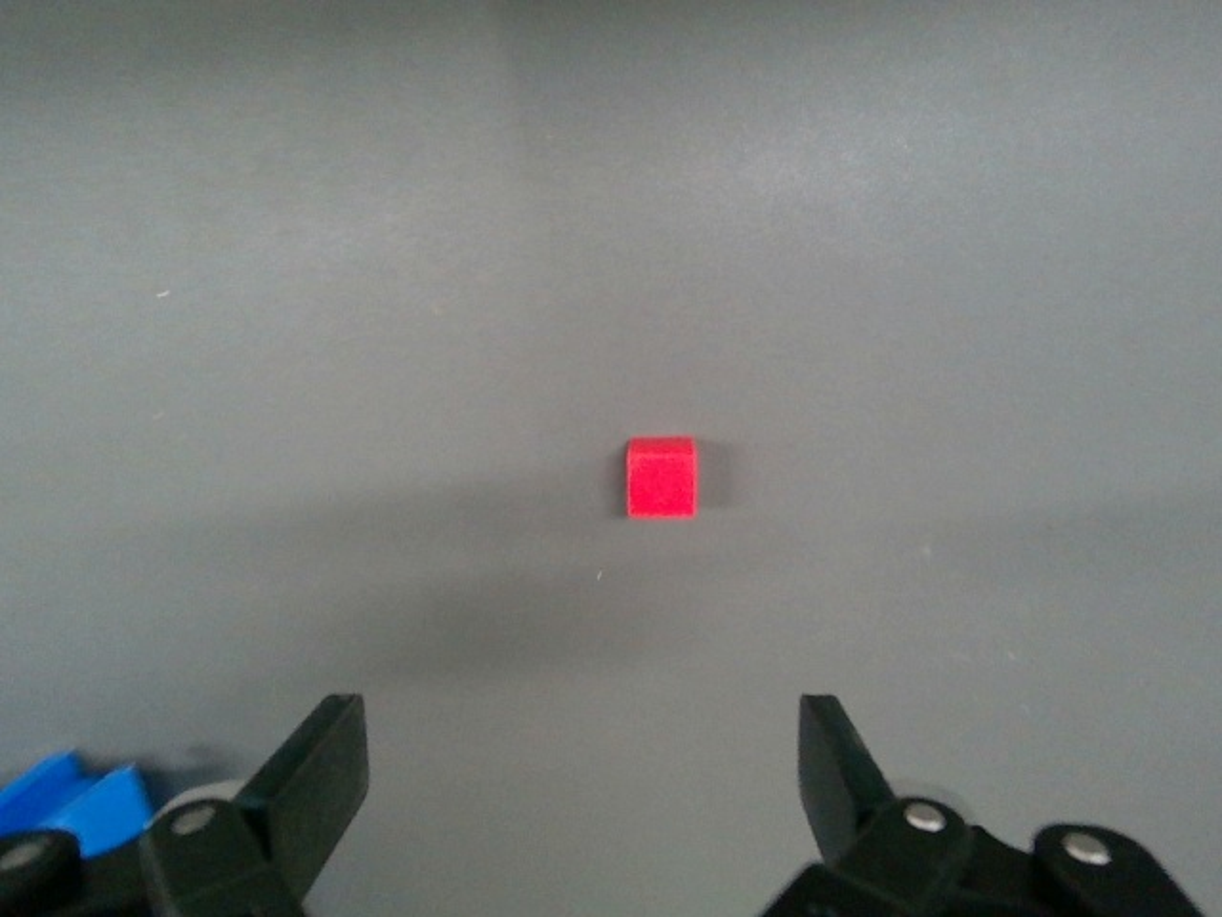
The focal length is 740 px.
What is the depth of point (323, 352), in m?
0.413
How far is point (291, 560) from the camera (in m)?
0.443
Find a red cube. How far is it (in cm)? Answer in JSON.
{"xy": [659, 459], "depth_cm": 38.5}
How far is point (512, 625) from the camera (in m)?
0.447
